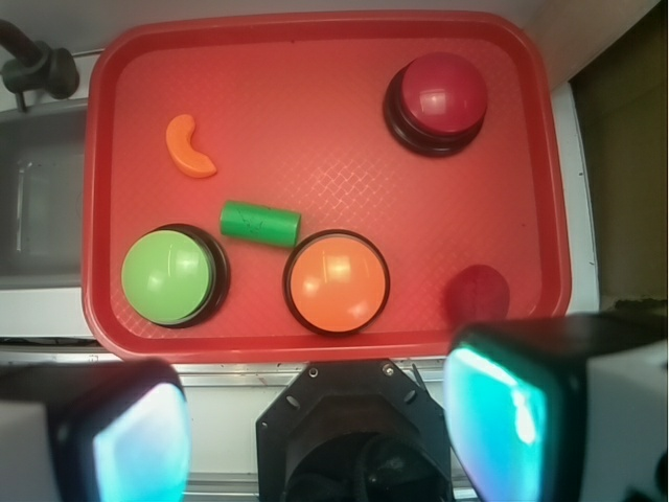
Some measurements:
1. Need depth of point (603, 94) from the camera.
About 0.28 metres
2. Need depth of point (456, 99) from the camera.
About 0.27 metres
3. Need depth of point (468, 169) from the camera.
About 0.30 metres
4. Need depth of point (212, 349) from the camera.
About 0.28 metres
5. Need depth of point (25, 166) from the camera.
About 0.30 metres
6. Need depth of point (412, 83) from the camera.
About 0.27 metres
